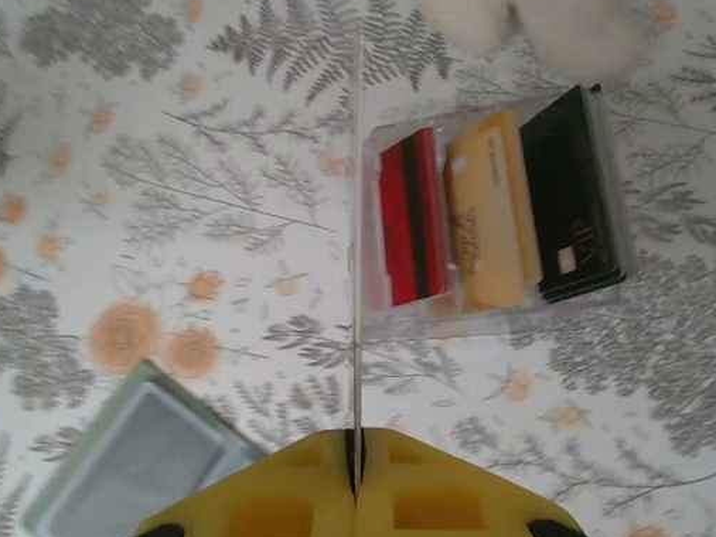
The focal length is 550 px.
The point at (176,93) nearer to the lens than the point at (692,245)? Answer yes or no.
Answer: No.
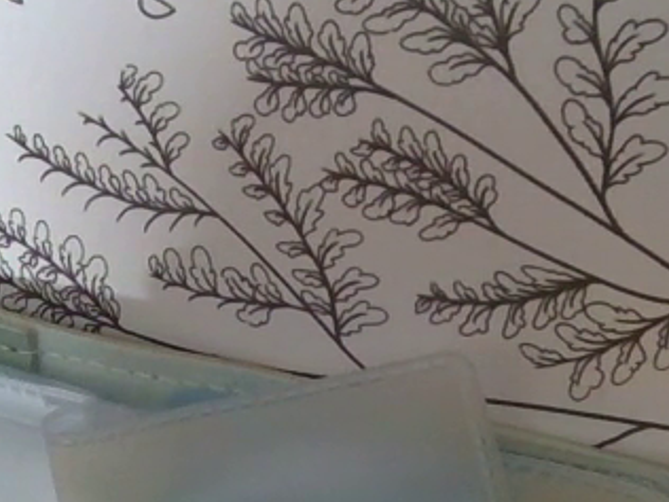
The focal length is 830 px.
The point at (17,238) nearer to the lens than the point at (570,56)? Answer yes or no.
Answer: No.
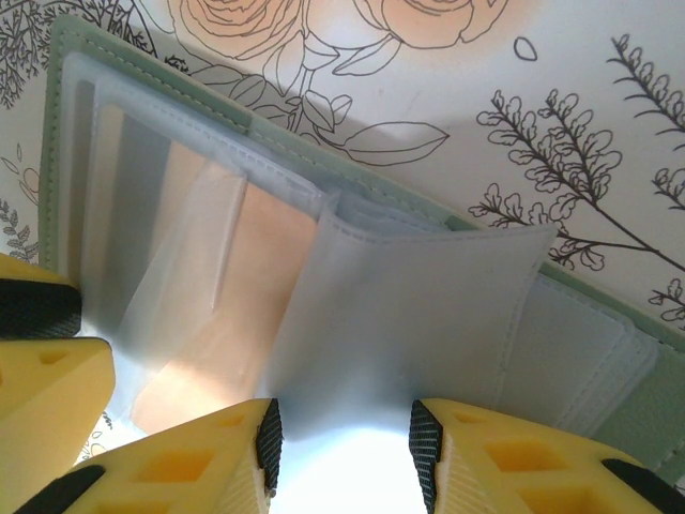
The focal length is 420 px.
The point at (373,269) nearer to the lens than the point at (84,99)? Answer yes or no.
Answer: Yes.
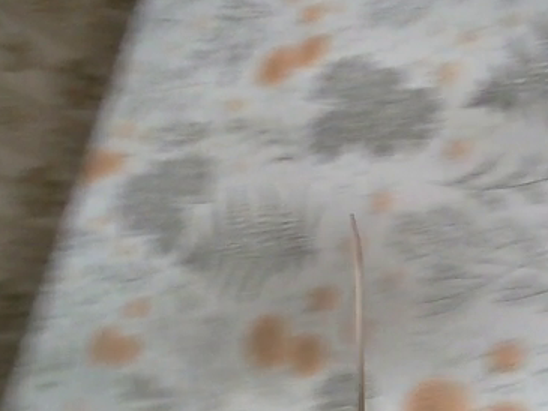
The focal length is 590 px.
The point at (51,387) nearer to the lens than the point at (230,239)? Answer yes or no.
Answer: No.
